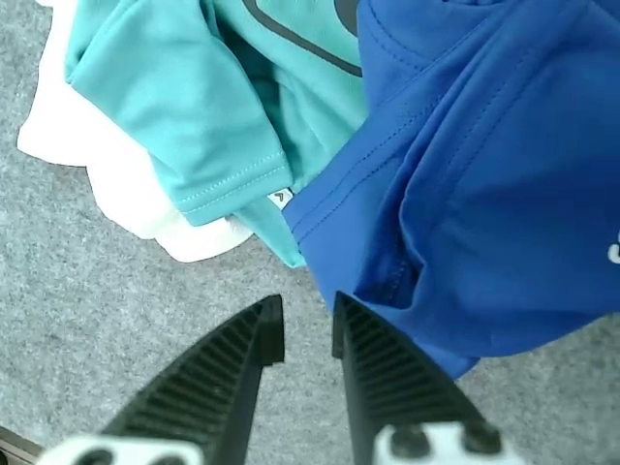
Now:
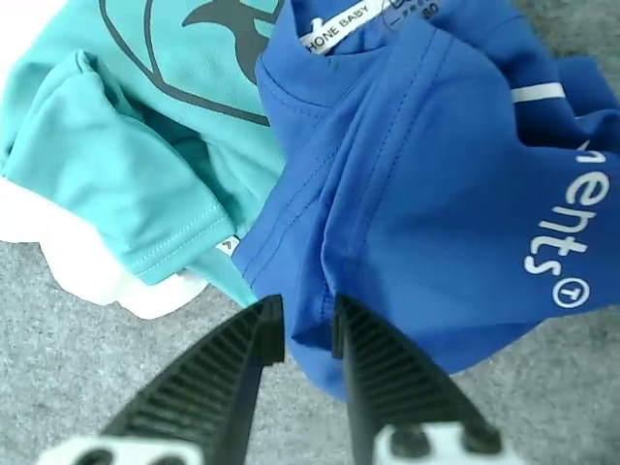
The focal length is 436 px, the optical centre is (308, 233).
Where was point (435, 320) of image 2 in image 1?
[504, 297]
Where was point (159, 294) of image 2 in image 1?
[201, 237]
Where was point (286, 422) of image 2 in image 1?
[307, 387]
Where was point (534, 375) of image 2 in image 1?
[572, 373]
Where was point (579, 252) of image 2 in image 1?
out of view
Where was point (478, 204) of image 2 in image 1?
[578, 181]
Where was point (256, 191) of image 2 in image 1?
[325, 143]
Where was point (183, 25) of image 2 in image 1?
out of view
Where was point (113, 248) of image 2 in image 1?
[164, 181]
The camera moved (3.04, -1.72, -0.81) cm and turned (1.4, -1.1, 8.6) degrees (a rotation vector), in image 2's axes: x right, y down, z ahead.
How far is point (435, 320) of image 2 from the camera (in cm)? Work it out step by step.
In image 1: (504, 297)
Lens distortion: small
Corrected for the turn = (504, 297) rotated by (-1.4, 1.1, -8.6) degrees = (523, 277)
Shift in x = 523 − 435 = 88 px
Pixels from centre = 523 − 308 = 215 px
Depth = (focal length × move right − pixels from centre × move ahead) / shift = (436 × 3.04 − 215 × (-0.81)) / 88 = (1325.44 − (-174.15)) / 88 = 1499.59 / 88 = 17.0 cm
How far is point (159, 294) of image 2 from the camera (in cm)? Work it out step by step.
In image 1: (201, 237)
Lens distortion: small
Corrected for the turn = (201, 237) rotated by (-1.4, 1.1, -8.6) degrees = (212, 263)
Shift in x = 212 − 159 = 53 px
Pixels from centre = 212 − 308 = -96 px
Depth = (focal length × move right − pixels from centre × move ahead) / shift = (436 × 3.04 − (-96) × (-0.81)) / 53 = (1325.44 − 77.76) / 53 = 1247.68 / 53 = 23.5 cm
